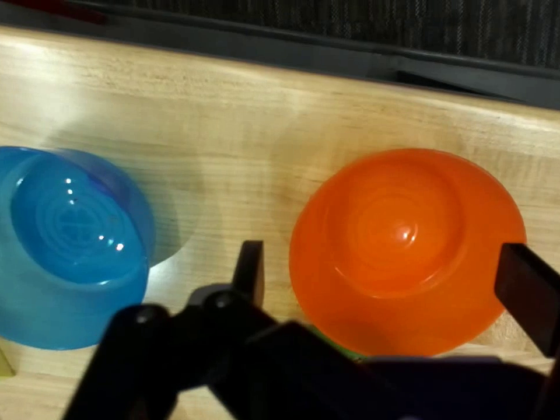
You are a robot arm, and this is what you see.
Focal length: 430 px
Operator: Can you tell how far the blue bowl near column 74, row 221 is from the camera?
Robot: 10.7 in
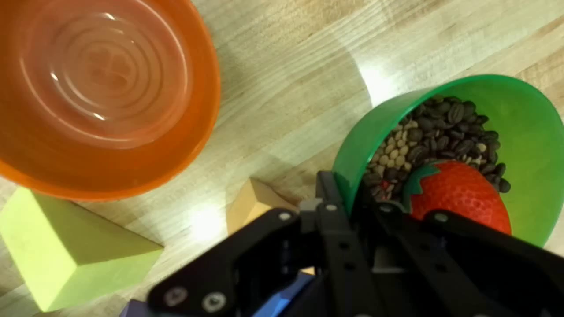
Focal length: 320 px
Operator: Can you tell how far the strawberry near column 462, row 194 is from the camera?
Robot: 6.1 in
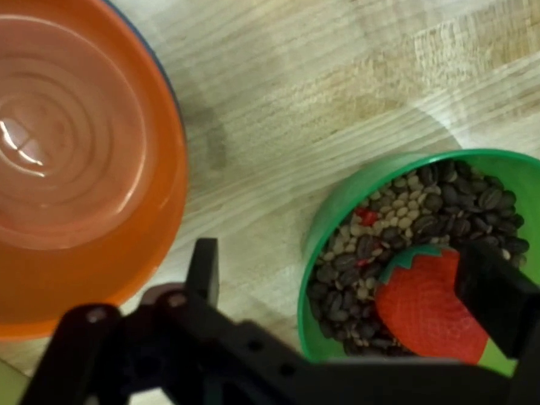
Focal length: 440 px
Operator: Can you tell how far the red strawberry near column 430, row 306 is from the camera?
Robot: 6.9 in
